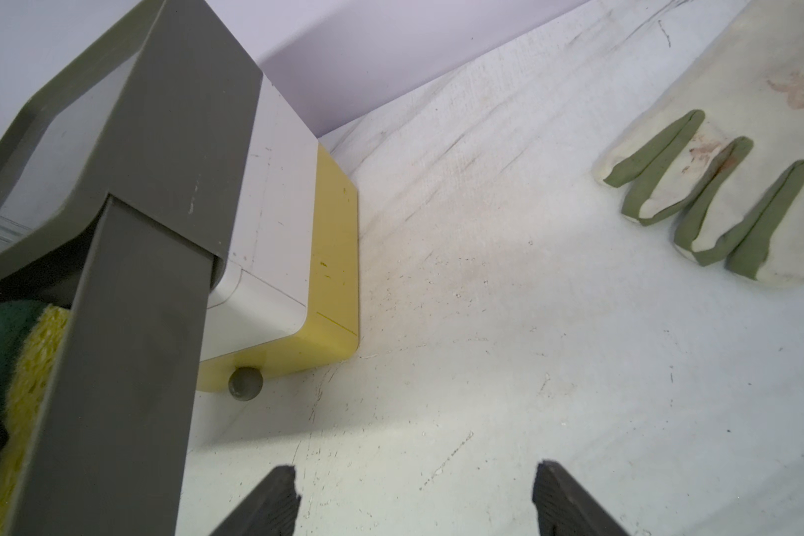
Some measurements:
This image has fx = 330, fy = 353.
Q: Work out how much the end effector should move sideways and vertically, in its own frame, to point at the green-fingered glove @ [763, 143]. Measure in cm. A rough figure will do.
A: right by 24 centimetres / up by 7 centimetres
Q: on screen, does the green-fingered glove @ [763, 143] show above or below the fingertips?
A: above
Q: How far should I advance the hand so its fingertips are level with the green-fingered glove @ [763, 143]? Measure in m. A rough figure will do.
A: 0.19 metres
